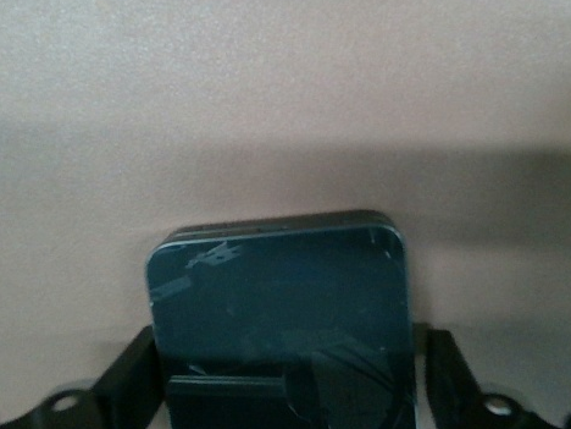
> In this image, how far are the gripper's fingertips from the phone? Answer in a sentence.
Measured at the fingertips, my distance to the phone is 4cm.
